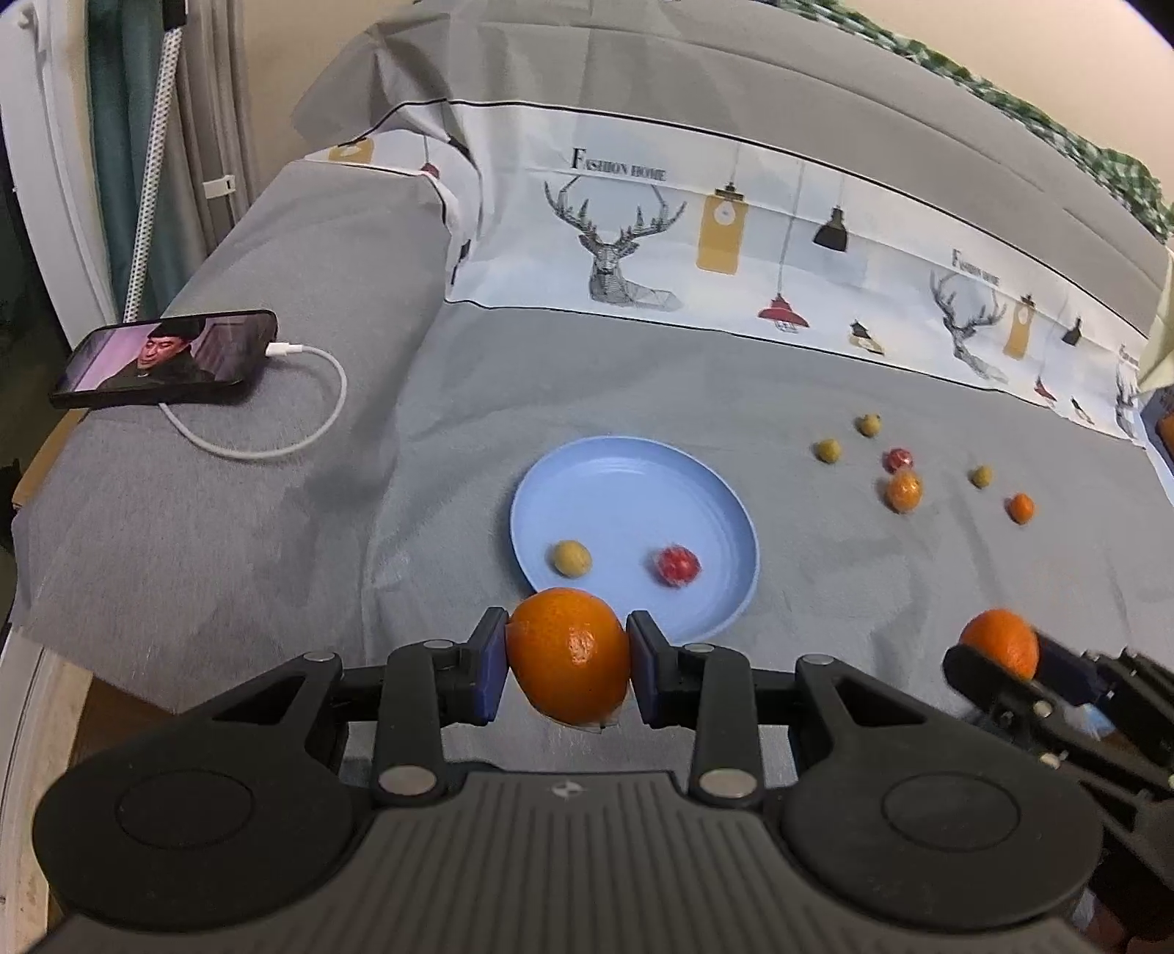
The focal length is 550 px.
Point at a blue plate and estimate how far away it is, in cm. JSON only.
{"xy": [624, 476], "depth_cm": 47.6}
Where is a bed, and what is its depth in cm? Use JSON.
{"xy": [219, 514], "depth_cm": 23.3}
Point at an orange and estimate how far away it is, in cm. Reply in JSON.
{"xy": [569, 649], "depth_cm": 12.8}
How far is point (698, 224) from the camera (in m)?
0.68
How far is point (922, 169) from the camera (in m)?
0.59
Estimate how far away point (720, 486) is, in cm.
46.4
